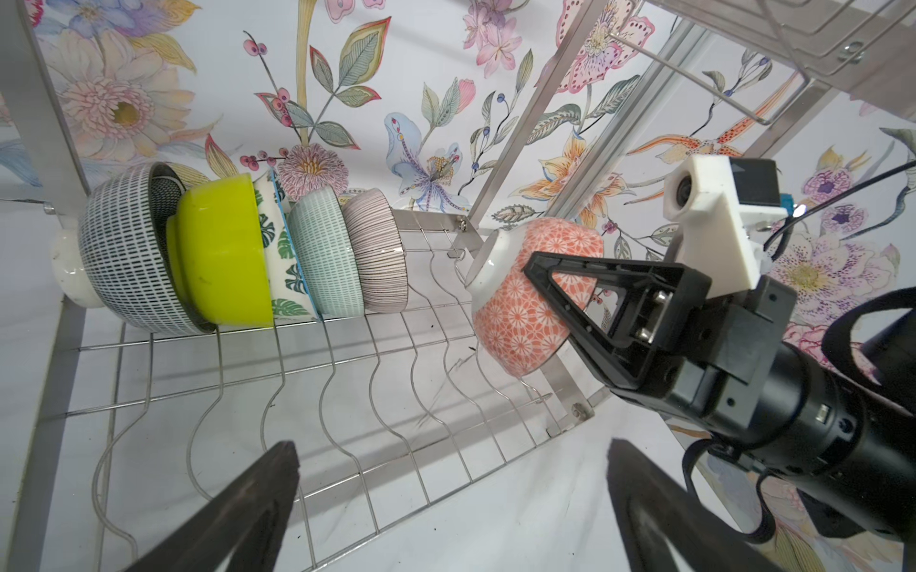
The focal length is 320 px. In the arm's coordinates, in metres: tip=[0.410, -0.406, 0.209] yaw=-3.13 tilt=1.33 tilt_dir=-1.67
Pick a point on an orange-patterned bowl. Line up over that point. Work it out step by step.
Orange-patterned bowl: at (509, 316)
Spot straight below the gripper: below the picture
Gap right in the picture: about 0.053 m
Gap up in the picture: about 0.097 m
Picture right, in the arm's axes = (cos(yaw), sin(yaw)) = (cos(-3.13), sin(-3.13)) = (-1.000, -0.012)
Picture up, in the arm's axes = (-sin(yaw), cos(yaw)) = (0.012, -1.000)
Move = gap right * picture right + gap up * picture up = 0.053 * (-1.000, -0.012) + 0.097 * (0.012, -1.000) = (-0.052, -0.098) m
Target = tip + move = (0.410, -0.406) + (-0.052, -0.098) = (0.358, -0.504) m
Distance to move = sqrt((-0.052)^2 + (-0.098)^2) = 0.111 m
Lined up to begin with (within 0.02 m)? 0.111 >= 0.02, so no
